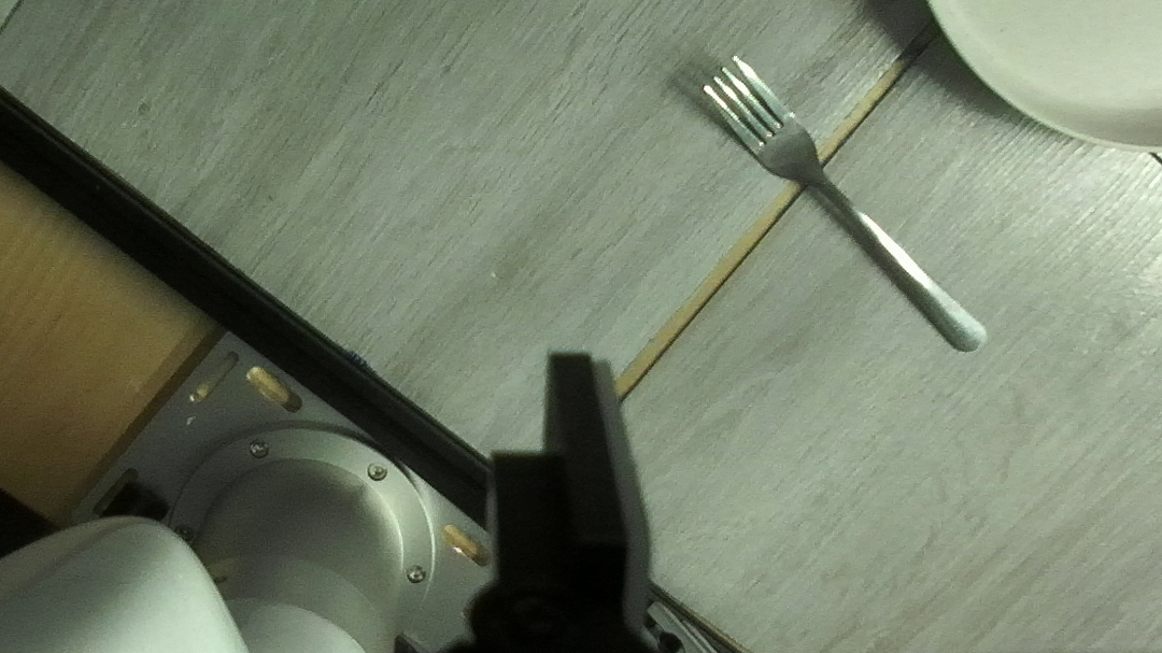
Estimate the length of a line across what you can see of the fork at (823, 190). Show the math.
Real span ≈ 17.5 cm
Endpoints: (718, 74), (969, 350)
Apparent span = sqrt((969 - 718)^2 + (350 - 74)^2) = 373 px
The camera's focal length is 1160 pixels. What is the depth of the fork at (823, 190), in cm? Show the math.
Depth = focal length * real span / apparent span = 1160 * 17.5 / 373 = 54.4 cm
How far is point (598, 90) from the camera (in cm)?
50.7
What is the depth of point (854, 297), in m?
0.53
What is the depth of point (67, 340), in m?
0.53
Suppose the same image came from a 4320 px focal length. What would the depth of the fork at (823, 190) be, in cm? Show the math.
Depth = focal length * real span / apparent span = 4320 * 17.5 / 373 = 202.7 cm
